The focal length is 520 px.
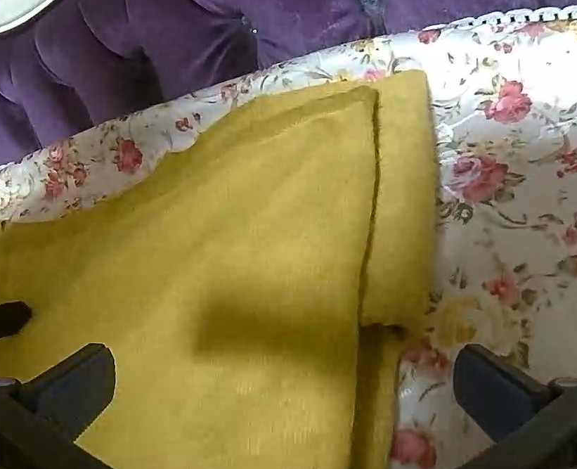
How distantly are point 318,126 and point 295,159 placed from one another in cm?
2.2

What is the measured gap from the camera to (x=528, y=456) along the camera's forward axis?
66 mm

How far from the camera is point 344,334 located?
16.9 centimetres

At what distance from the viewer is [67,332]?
0.830 feet

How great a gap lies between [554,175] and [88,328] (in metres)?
0.227

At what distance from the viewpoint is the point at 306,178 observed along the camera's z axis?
236mm

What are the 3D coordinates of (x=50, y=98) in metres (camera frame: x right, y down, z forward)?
(-0.237, -0.136, 0.475)

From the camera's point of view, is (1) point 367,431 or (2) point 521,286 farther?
(2) point 521,286

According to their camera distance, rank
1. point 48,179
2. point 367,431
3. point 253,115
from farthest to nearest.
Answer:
point 48,179, point 253,115, point 367,431

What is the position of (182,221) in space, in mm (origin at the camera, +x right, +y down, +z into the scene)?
(-55, -7, 268)

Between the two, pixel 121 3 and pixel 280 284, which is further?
pixel 121 3

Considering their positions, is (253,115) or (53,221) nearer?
(253,115)

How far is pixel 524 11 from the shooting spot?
25.0cm

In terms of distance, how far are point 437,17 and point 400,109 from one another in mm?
80

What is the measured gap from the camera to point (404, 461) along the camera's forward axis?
143mm

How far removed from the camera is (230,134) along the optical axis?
0.998 ft

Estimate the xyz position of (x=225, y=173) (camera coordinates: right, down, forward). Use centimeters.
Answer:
(-3.4, -3.2, 27.7)

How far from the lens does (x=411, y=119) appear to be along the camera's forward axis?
0.769ft

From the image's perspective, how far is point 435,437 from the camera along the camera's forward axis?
0.146 metres

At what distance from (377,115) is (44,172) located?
299mm

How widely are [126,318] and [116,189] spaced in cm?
15.4

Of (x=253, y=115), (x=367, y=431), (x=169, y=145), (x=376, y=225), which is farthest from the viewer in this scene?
(x=169, y=145)

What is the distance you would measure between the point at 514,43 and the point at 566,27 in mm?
30
